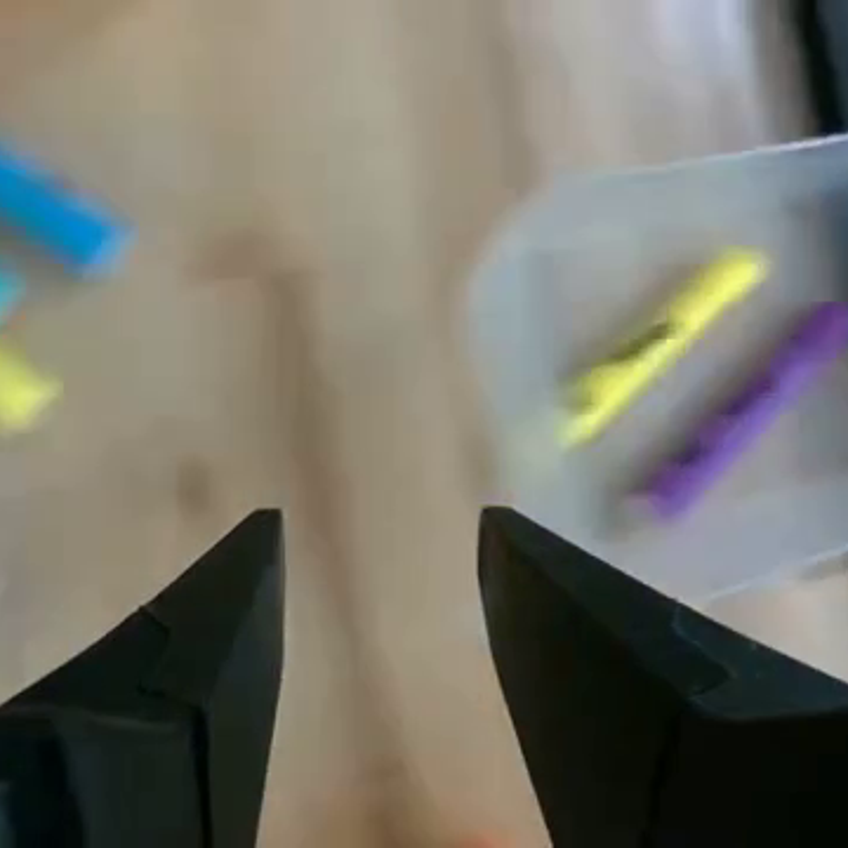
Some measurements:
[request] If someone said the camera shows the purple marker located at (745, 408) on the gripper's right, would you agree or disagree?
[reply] Agree.
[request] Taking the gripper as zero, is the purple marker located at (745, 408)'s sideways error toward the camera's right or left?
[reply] Right.
